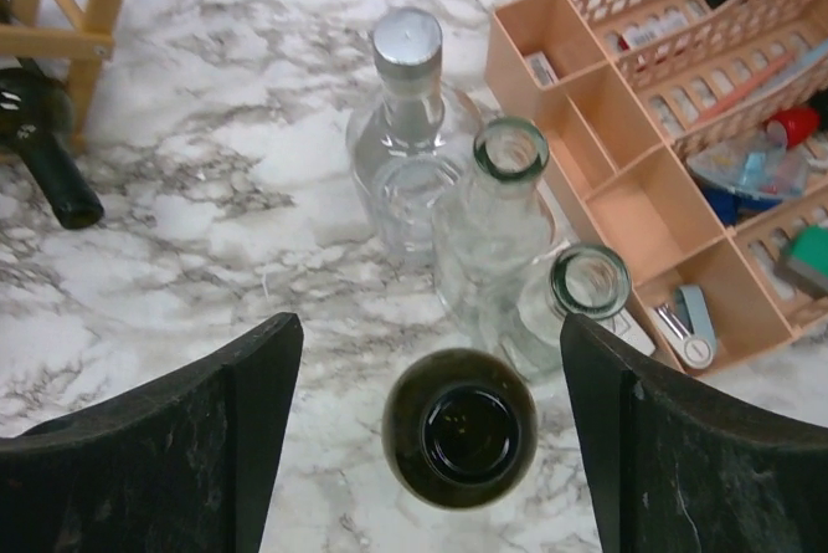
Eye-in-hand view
Which should be considered farther from the gripper's fingertips, the wine bottle at [13, 106] or the small bottle at [494, 226]?
the wine bottle
What's the sideways direction that gets the gripper in line with the rack at [618, 102]?
right
When the small bottle at [494, 226] is moved over to the rack at [618, 102], does it end up farther from the camera or closer to it?
farther
With the rack at [618, 102] as the fixed target, is the small bottle at [494, 226] moved down or up in the image?
up
